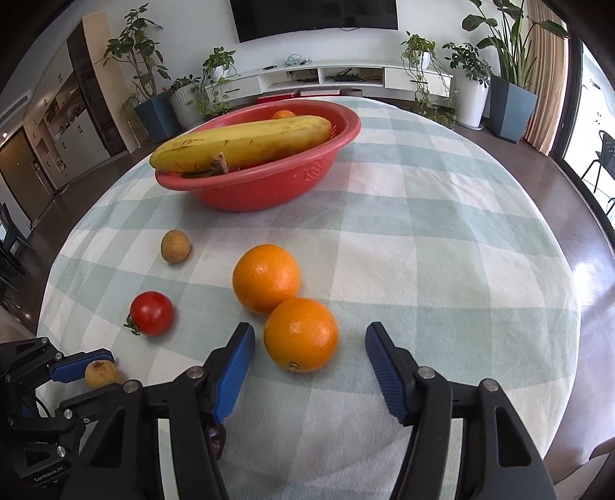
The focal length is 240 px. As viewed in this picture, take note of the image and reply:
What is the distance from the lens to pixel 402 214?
16.9 centimetres

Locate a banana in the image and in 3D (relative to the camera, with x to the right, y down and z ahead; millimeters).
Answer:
(242,144), at (-44, -83, 141)

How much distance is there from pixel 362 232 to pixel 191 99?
225.1 centimetres

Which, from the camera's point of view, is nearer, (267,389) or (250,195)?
(267,389)

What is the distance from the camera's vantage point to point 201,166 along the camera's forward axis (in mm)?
144

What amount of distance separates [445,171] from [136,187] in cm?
41.5

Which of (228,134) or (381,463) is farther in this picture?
(228,134)

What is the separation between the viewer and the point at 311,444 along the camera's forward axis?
0.090m

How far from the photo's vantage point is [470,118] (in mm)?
1224

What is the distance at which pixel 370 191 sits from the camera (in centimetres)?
18.9

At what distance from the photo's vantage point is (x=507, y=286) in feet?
0.387

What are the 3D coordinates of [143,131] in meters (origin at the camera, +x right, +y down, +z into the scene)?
(-1.925, -1.580, 1.901)

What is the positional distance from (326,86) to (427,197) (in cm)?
191.4

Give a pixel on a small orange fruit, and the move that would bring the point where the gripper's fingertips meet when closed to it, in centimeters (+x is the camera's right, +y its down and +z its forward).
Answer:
(283, 113), offset (-2.7, -19.9, 8.3)

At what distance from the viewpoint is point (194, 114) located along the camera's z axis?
5.364ft

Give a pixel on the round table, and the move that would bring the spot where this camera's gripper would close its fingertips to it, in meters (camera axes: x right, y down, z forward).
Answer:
(442,238), offset (0.096, -0.057, 0.021)

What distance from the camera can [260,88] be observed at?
1468 mm

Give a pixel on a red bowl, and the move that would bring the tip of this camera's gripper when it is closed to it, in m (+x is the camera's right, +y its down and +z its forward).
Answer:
(277, 180), offset (-0.022, -0.094, 0.020)

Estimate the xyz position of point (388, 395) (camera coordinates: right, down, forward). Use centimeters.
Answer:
(3.1, 5.1, 7.9)

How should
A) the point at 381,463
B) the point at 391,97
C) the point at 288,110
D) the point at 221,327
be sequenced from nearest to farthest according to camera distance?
the point at 381,463
the point at 221,327
the point at 288,110
the point at 391,97

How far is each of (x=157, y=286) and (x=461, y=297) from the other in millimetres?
218
